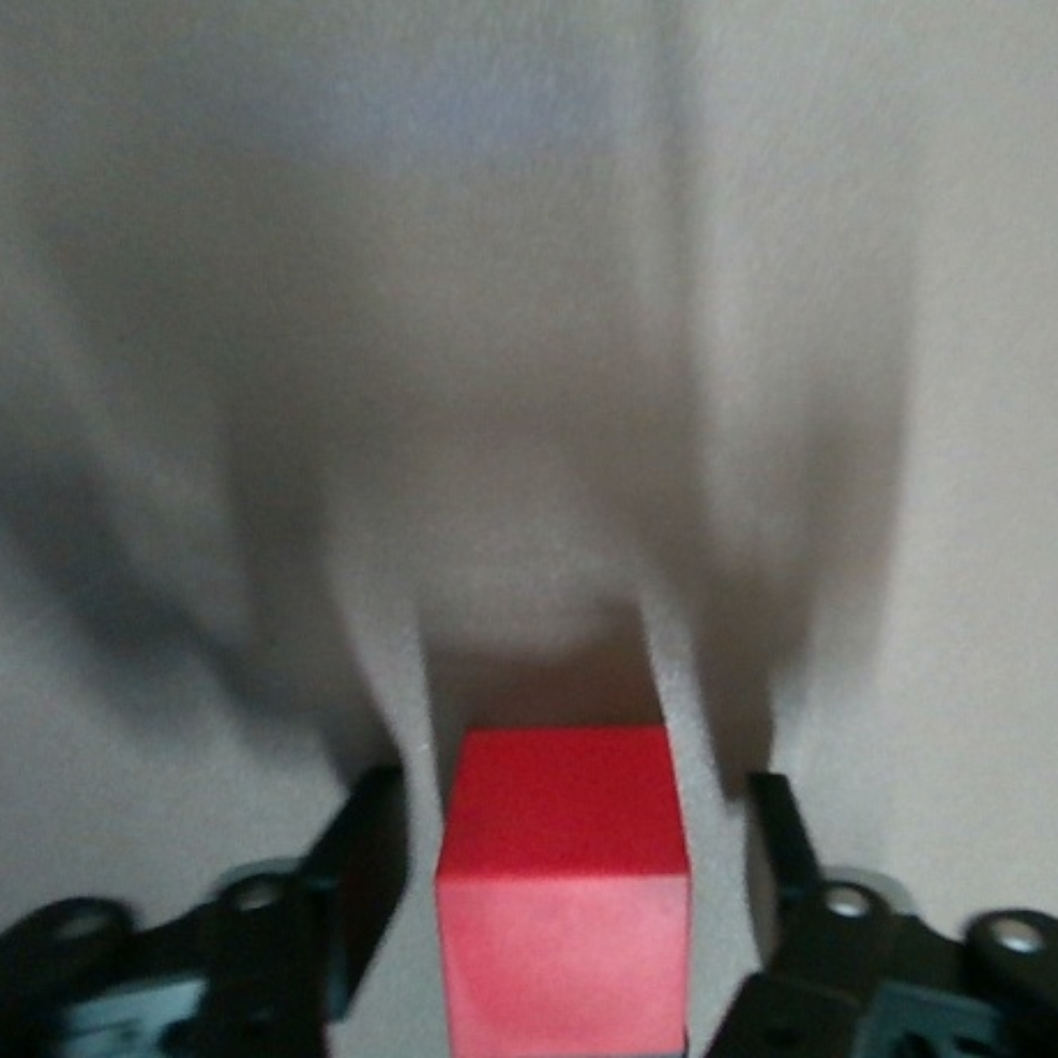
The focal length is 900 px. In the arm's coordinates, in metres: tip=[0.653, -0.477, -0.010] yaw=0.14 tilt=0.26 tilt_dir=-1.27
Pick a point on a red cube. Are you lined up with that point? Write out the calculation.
Red cube: pixel (563, 867)
Where the gripper would land: (573, 852)
Error right in the image ≈ 0.001 m
Error up in the image ≈ 0.028 m
Image right, in the arm's axes = (cos(yaw), sin(yaw)) = (cos(0.14), sin(0.14)) = (0.990, 0.140)
Image up, in the arm's axes = (-sin(yaw), cos(yaw)) = (-0.140, 0.990)
Move = error right × image right + error up × image up = 0.001 × (0.990, 0.140) + 0.028 × (-0.140, 0.990) = (-0.003, 0.028) m
Target = tip + move = (0.653, -0.477) + (-0.003, 0.028) = (0.650, -0.449) m
Distance to move = √((-0.003)² + 0.028²) = 0.028 m
Lined up (within 0.02 m)? 0.028 ≥ 0.02, so no
